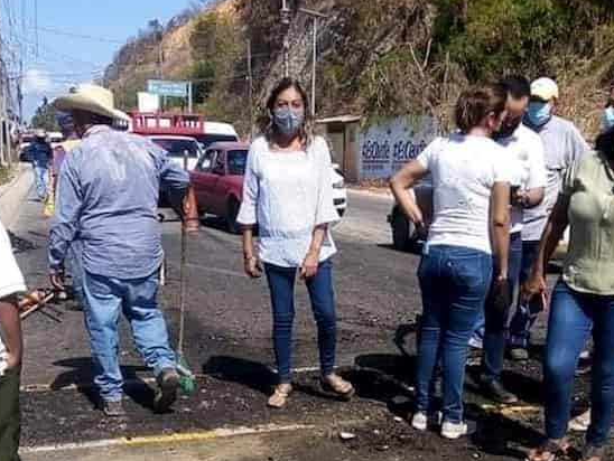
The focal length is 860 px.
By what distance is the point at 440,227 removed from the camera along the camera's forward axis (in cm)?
436

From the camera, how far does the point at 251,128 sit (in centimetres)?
5423

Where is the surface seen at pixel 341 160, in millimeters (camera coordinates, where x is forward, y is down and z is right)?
(35621, -2889, 1415)

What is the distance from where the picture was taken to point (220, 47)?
218 ft

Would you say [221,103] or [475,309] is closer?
[475,309]

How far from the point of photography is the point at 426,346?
4512 millimetres

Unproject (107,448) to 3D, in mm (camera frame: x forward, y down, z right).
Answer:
(4395, 1122, -1030)

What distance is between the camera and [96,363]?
16.0ft

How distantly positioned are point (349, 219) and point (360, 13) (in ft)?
70.8

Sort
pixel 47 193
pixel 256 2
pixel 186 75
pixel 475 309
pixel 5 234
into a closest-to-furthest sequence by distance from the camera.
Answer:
1. pixel 5 234
2. pixel 475 309
3. pixel 47 193
4. pixel 256 2
5. pixel 186 75

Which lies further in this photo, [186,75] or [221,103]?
[186,75]

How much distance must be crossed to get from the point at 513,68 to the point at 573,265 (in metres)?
25.2

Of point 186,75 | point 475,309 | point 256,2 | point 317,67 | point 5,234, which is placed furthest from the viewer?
point 186,75

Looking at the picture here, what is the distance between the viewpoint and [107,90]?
5.16m

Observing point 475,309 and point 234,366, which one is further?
point 234,366

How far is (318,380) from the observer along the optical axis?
18.3 ft

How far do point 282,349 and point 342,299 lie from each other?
143 inches

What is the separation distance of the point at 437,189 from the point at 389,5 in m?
32.9

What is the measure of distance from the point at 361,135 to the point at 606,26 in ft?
34.8

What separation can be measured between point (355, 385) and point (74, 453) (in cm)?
191

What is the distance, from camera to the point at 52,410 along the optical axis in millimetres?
4997

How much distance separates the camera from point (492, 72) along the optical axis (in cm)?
2829

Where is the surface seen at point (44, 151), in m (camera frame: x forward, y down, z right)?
(22.27, -2.03, -6.76)
